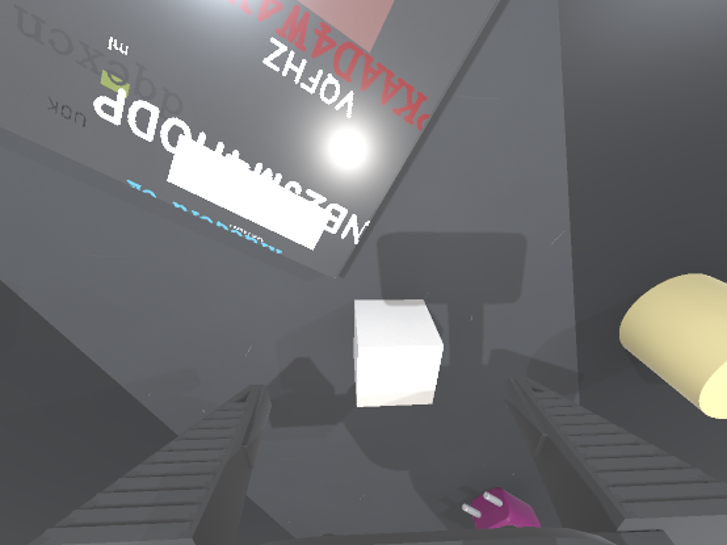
Depth of the charger at pixel [500, 510] minus depth of the block at pixel [395, 352]? Give it in mm. Tell me briefly. The gap is 97 millimetres.
Depth of the surface at [37, 363] minus depth of the surface at [74, 4]? Give it in mm. Tell me briefly. The gap is 64 millimetres.
How far would I have to move to get from the block at pixel [395, 352] to the charger at pixel [500, 510] in a straight line? Give it in mm. Tell me briefly. Somewhere around 190 millimetres.
What's the camera depth reading for the cylinder at pixel [711, 344]? Give it in mm. Tell me briefly. Somewhere near 122 millimetres.
The surface at [513, 198] closer than 100 millimetres to the lens? no
Under 80 millimetres from the camera, the surface at [580, 51]? no
Please tell me the depth of the surface at [328, 65] as seen from the camera. Give it in mm. Tell me briefly. It's about 92 millimetres away.
Camera-to-surface at [133, 205] range? Give it in mm. Tell me briefly. Depth: 117 millimetres.
